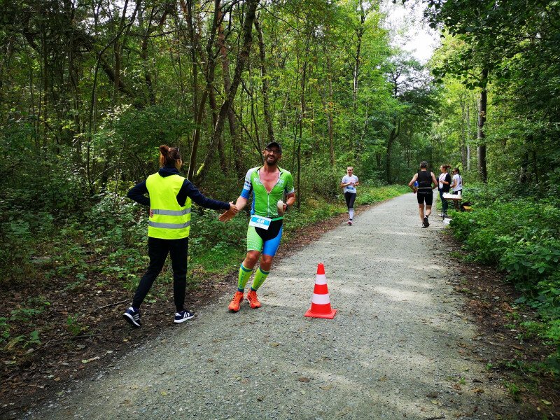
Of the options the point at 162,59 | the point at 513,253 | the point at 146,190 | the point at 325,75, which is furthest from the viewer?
the point at 325,75

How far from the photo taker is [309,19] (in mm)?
10406

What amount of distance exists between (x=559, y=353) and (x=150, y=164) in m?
10.5

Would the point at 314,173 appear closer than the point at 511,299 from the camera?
No

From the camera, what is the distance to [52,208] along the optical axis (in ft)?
30.3

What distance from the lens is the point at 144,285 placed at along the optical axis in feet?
14.7

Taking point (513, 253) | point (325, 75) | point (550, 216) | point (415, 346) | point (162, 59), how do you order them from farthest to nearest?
point (325, 75)
point (162, 59)
point (550, 216)
point (513, 253)
point (415, 346)

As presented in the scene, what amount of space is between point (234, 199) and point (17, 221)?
6.18 metres

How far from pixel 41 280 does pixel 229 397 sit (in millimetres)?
4549

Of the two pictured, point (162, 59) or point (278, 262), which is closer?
point (278, 262)

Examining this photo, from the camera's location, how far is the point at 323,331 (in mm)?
4305

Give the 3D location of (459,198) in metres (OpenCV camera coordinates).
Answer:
(6.85, -0.44, 13.34)

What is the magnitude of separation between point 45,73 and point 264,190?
1038 cm

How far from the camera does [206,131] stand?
1349 cm

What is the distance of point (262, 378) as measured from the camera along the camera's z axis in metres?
3.29

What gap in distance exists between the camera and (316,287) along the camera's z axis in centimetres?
481

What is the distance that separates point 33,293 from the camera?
5.41 meters

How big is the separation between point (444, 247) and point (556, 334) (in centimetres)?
587

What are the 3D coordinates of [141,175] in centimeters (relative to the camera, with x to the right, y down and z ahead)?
(-426, -107, 1077)

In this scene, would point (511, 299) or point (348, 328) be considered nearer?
point (348, 328)

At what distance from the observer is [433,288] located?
588cm

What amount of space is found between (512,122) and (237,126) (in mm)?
10524

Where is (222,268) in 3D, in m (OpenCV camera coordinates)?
(-1.23, 1.25, 7.47)
